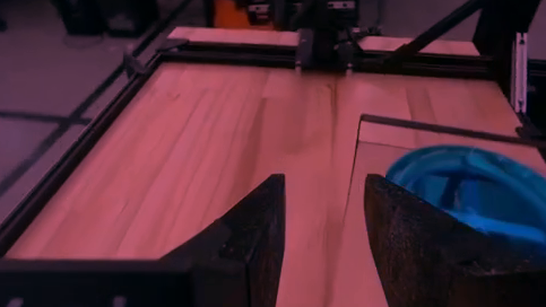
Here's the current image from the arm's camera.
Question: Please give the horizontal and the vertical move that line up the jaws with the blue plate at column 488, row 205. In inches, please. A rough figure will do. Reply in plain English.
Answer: The alignment correction needed for the blue plate at column 488, row 205 in the gripper's own frame is 6 in right and 4 in down.

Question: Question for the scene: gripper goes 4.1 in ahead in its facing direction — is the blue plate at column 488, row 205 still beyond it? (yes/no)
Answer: yes

